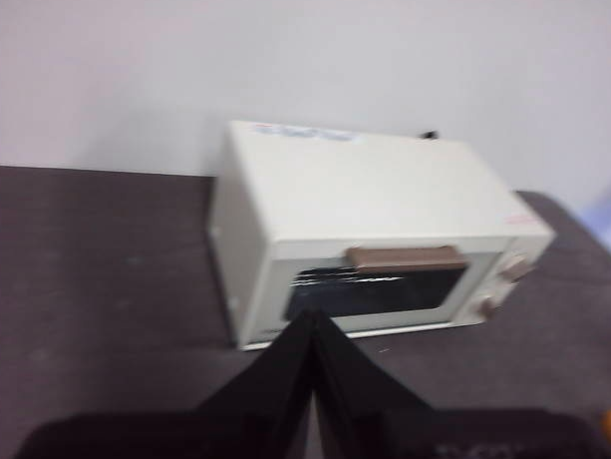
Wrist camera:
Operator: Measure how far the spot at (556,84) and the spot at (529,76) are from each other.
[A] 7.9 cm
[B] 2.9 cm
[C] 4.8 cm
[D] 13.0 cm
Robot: A
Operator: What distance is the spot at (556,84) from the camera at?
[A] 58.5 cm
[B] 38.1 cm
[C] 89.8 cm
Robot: C
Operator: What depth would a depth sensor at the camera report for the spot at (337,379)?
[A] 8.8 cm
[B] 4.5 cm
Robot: A
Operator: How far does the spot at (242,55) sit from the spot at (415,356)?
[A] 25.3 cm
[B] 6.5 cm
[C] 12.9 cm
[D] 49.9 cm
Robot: D
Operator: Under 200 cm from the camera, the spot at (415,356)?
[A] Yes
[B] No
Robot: A
